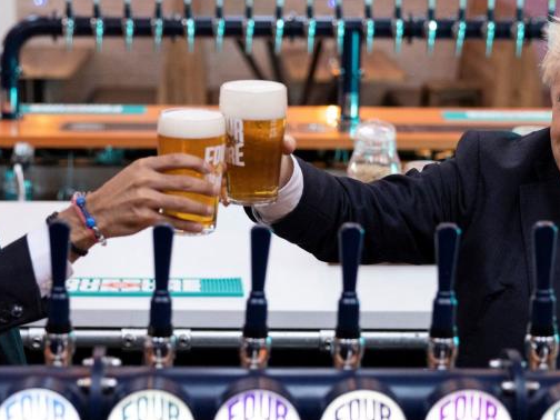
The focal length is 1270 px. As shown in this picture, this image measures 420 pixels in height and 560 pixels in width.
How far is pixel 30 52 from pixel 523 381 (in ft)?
23.6

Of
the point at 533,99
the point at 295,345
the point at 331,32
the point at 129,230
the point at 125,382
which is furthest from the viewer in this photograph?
the point at 533,99

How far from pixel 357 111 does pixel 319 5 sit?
3060mm

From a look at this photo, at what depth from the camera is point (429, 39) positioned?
5.36m

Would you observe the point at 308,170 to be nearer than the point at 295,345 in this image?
Yes

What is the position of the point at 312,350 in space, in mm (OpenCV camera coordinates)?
(78, 333, 3009)

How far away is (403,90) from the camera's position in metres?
8.45

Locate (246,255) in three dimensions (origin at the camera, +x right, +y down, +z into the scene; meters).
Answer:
(-0.09, 0.12, 3.27)

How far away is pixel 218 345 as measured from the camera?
109 inches

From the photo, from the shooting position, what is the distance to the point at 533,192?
205 centimetres

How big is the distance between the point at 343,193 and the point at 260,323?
0.59m

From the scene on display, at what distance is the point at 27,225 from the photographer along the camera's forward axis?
348 centimetres

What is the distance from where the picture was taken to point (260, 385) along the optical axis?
141 cm

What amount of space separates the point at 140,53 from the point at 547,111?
3.40 meters

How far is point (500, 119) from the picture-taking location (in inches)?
223

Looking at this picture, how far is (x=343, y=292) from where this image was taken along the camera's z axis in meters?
1.49

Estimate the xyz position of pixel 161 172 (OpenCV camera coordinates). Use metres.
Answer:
(-0.15, -0.05, 1.64)

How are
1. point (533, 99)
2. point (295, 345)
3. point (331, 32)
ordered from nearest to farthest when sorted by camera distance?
1. point (295, 345)
2. point (331, 32)
3. point (533, 99)

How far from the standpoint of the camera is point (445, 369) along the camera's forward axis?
148 cm

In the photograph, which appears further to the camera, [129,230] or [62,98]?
[62,98]

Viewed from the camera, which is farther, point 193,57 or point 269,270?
point 193,57

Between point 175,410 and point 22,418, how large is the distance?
17cm

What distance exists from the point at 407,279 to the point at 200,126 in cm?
152
